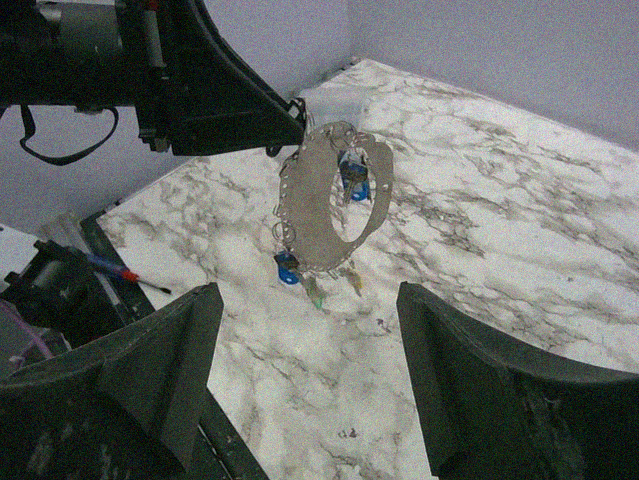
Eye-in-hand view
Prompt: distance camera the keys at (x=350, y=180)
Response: About 0.286 m from the camera.

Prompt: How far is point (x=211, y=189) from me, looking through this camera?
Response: The depth is 0.714 m.

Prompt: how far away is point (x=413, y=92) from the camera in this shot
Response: Roughly 0.818 m from the viewpoint.

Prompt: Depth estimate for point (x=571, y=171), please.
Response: The camera is 0.605 m from point (x=571, y=171).

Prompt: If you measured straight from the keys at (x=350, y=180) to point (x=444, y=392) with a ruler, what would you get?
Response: ~0.207 m

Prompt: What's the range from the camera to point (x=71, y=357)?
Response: Maybe 0.081 m.

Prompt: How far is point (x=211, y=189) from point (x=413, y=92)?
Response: Approximately 0.463 m.

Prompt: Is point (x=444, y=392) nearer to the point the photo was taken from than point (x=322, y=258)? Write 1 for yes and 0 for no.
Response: 1

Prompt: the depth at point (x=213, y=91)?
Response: Roughly 0.240 m.

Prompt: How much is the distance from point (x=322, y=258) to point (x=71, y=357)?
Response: I get 0.216 m.

